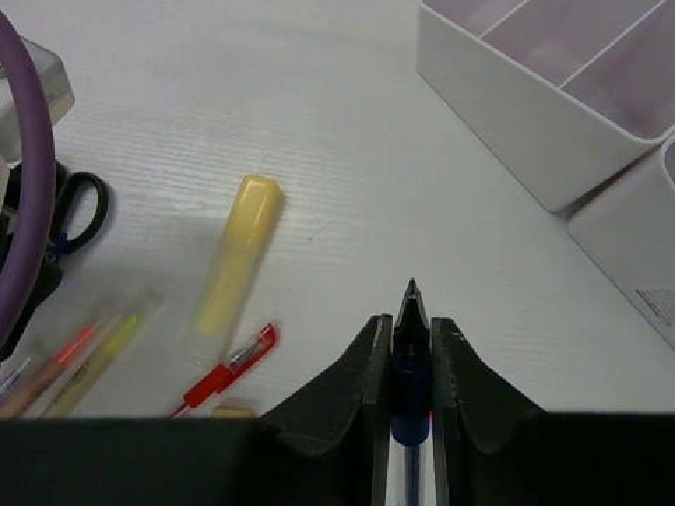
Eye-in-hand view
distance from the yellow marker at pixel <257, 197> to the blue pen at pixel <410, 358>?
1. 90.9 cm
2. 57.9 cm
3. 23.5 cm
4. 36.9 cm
3

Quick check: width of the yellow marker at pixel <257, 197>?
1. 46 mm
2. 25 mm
2

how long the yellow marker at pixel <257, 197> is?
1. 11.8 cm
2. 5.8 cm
1

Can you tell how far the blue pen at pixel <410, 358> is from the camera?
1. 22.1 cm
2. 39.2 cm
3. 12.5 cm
3

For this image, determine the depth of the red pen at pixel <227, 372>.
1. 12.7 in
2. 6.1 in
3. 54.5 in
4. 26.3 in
1

